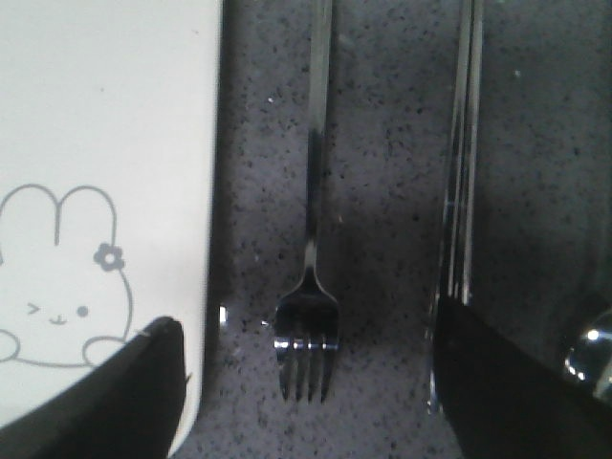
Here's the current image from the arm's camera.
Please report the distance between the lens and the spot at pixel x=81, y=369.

0.189 m.

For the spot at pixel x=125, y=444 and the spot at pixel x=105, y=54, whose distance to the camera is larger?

The spot at pixel x=105, y=54.

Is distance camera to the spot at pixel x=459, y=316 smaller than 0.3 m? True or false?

True.

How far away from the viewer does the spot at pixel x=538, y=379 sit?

0.081 m.

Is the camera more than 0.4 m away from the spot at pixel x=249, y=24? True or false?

False.

